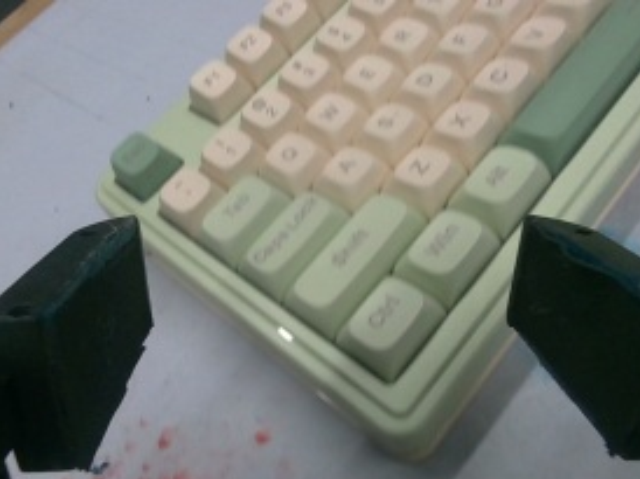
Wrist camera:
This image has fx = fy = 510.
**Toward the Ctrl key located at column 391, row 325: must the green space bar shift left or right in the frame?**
left

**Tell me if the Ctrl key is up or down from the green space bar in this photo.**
down

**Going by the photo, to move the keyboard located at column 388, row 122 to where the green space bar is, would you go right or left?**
right

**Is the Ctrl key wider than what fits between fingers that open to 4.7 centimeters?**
no

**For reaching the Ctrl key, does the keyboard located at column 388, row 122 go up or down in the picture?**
down

